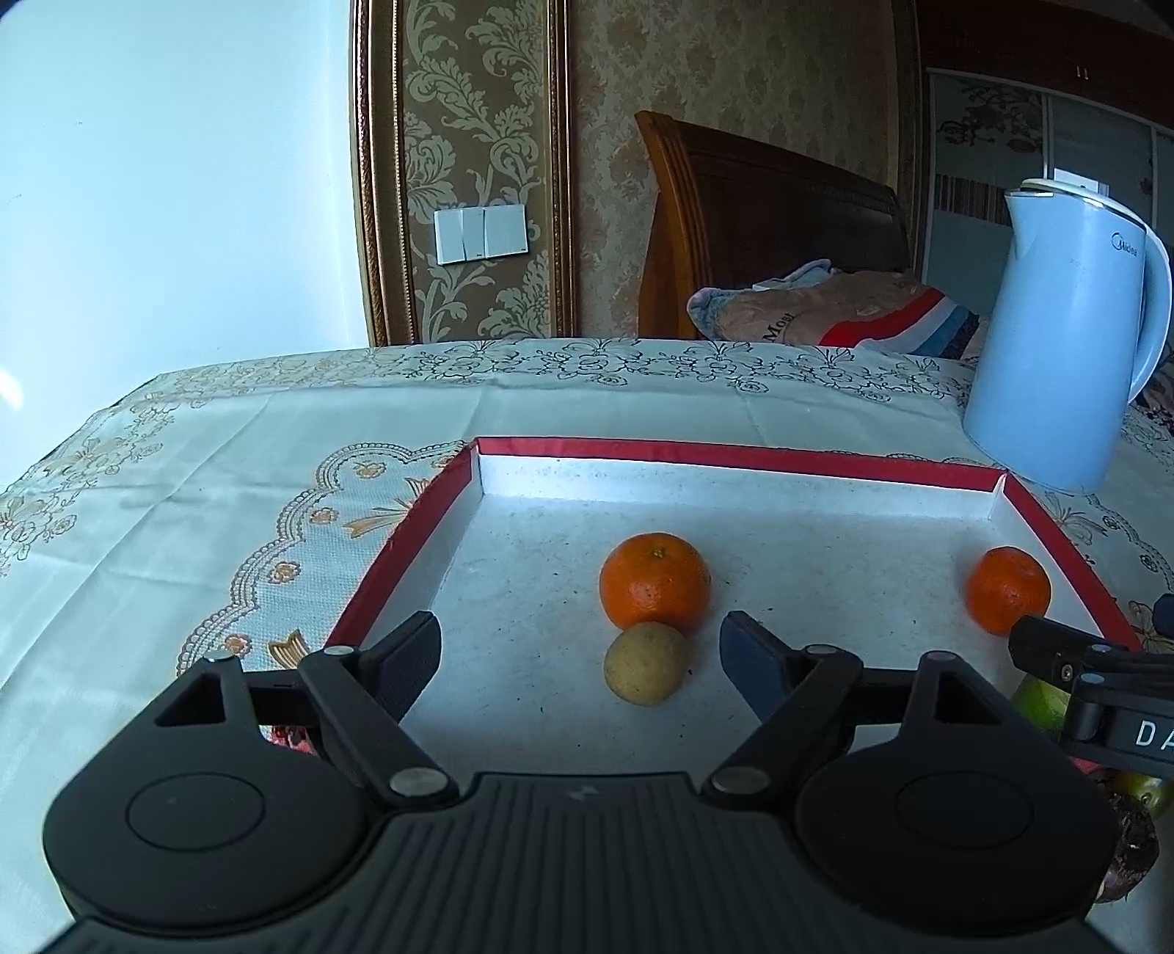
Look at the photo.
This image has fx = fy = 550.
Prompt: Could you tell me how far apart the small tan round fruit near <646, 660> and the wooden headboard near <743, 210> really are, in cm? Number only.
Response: 131.4

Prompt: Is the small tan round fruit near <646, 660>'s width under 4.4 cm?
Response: Yes

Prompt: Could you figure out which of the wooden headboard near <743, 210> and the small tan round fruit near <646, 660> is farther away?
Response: wooden headboard

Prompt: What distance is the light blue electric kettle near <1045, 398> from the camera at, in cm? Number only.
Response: 29.8

